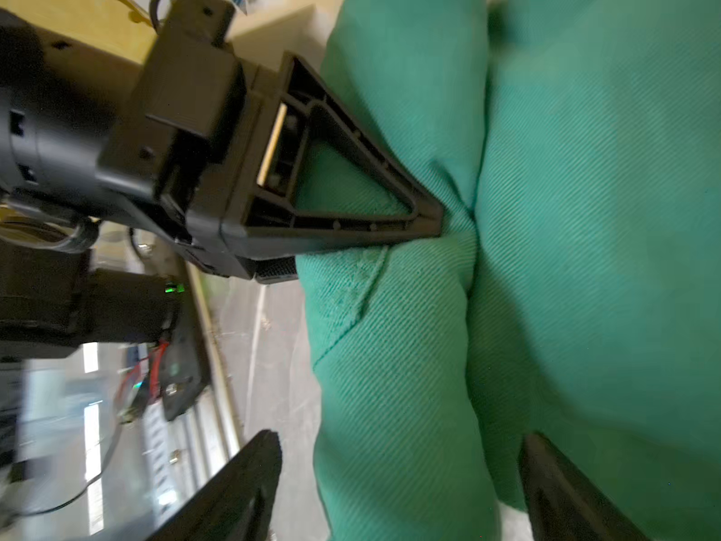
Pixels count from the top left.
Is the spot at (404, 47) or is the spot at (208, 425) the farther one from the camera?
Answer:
spot at (208, 425)
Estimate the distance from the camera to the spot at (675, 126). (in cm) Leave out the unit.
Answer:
8.6
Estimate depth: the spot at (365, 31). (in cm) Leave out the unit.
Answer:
12.7
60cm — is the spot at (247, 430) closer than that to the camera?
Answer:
yes
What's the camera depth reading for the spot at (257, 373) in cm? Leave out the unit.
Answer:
25.1
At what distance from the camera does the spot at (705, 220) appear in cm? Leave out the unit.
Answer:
8.3
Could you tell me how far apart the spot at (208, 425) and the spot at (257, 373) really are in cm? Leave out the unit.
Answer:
7.6
